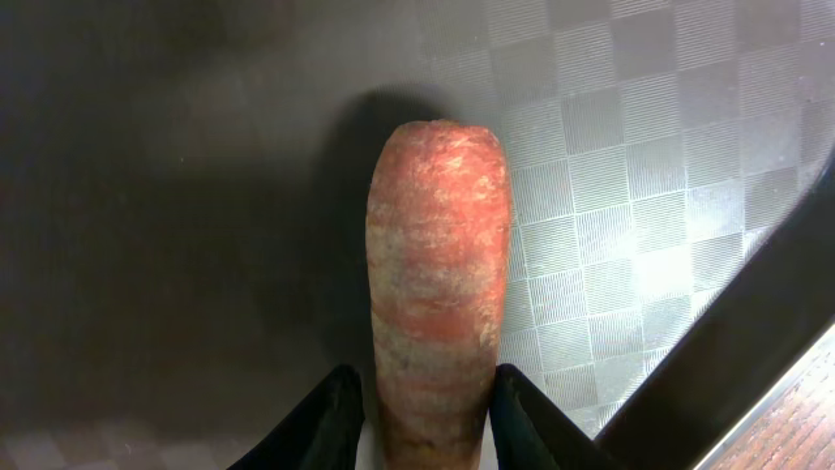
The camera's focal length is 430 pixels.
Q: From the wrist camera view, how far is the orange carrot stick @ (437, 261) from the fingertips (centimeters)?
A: I'd put it at 4.1 cm.
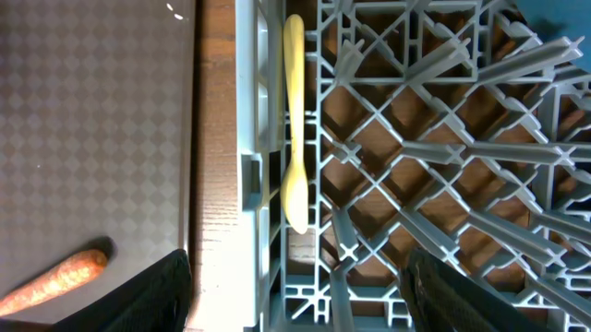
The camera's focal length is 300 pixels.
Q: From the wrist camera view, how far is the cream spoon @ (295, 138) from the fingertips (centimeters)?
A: I'd put it at 13.8 cm.
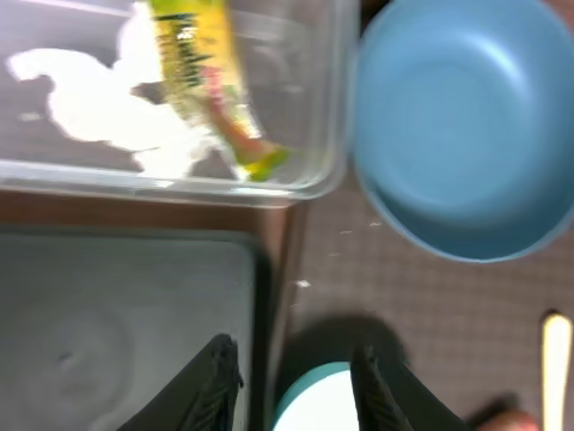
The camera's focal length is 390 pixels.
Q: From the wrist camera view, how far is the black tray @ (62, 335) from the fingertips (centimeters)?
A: I'd put it at 23.2 cm.
